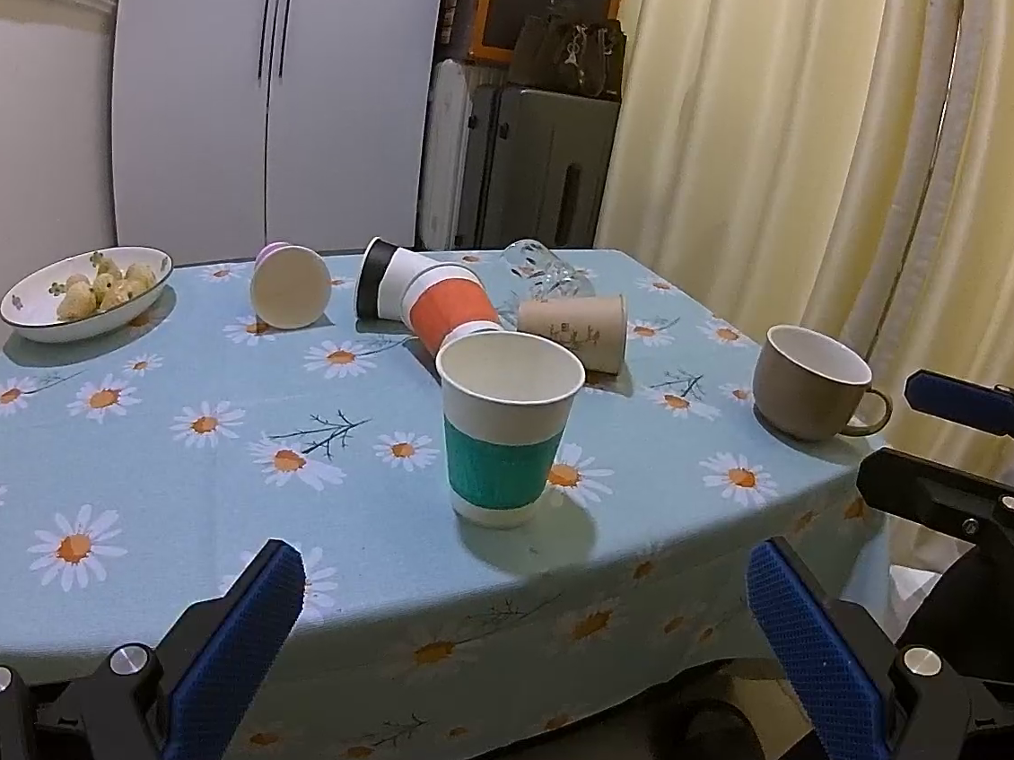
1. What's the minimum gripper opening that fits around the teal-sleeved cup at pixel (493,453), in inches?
The teal-sleeved cup at pixel (493,453): about 2.4 in.
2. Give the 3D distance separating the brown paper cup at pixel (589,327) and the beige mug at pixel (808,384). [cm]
I'd say 18.0 cm.
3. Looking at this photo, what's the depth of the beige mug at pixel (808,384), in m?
Roughly 0.394 m from the viewpoint.
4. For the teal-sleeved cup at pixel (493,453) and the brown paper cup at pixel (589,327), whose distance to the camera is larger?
The brown paper cup is the farther one.
